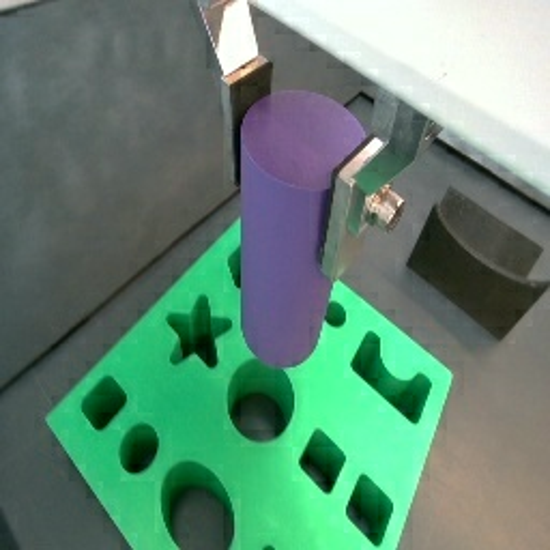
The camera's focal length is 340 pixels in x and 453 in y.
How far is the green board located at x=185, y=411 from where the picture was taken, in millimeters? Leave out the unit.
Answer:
252
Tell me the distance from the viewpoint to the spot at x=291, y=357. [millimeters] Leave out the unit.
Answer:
195
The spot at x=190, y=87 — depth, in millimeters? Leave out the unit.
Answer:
400
